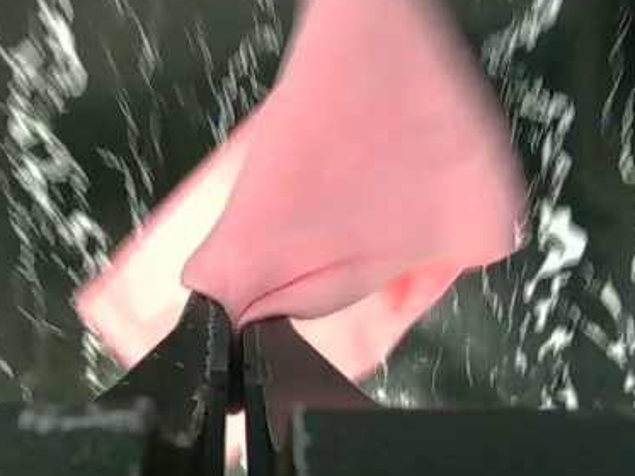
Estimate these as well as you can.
- For this image, determine the depth of the spot at pixel x=288, y=378.
- ~3.5 inches
- please estimate depth for the spot at pixel x=460, y=289
- ~17.1 inches
- Measure the spot at pixel x=460, y=289 to the spot at pixel x=453, y=466, straight line.
- ~16.1 inches
- Can you measure the spot at pixel x=545, y=395 to the spot at pixel x=94, y=373?
- ~11.7 inches
- Measured from the camera, is the spot at pixel x=453, y=466 farther than the spot at pixel x=545, y=395?
- No
